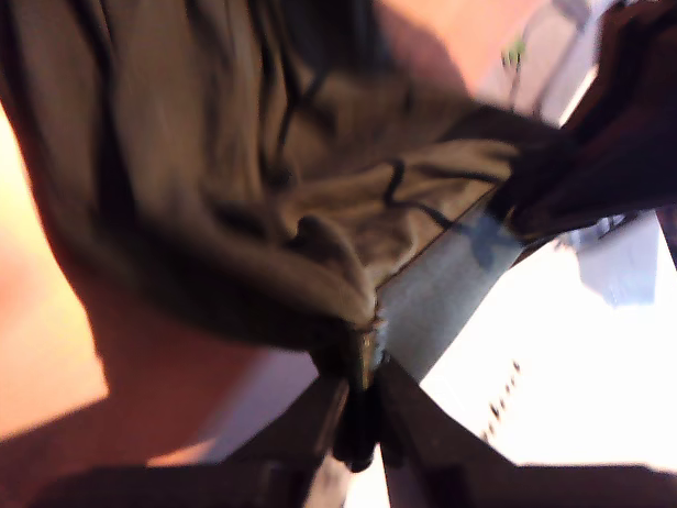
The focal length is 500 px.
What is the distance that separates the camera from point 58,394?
171mm

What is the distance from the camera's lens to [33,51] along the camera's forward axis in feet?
0.521

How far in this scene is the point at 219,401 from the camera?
20.6cm

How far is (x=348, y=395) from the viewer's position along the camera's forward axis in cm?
11.0

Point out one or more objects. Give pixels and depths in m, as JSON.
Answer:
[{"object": "underwear", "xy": [208, 154], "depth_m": 0.191}]

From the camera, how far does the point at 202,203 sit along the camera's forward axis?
0.591ft

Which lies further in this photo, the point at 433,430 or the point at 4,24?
the point at 4,24

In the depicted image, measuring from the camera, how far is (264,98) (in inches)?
8.36

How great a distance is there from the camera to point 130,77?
0.173m

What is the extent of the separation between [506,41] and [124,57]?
257 mm

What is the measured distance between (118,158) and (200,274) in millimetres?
47

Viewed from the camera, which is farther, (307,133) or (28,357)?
(307,133)

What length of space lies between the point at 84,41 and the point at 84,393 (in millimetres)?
119

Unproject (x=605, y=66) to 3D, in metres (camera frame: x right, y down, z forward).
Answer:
(0.102, -0.072, 0.190)

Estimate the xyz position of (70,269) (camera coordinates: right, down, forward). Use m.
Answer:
(-0.089, 0.005, 0.169)

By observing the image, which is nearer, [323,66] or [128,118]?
[128,118]

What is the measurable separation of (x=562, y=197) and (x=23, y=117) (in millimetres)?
188

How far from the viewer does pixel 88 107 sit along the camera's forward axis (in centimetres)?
16.8
